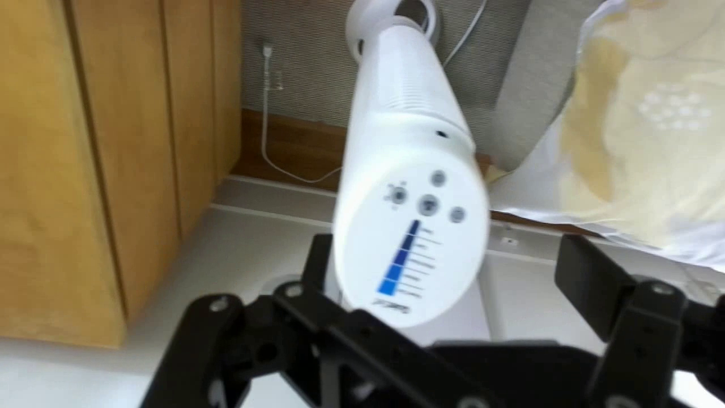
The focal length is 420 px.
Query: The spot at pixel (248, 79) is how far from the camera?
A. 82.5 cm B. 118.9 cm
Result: B
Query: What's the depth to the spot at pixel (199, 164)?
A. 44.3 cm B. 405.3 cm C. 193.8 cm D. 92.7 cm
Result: D
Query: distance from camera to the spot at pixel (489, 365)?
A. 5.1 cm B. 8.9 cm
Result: B
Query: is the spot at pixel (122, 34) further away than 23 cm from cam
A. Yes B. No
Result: A
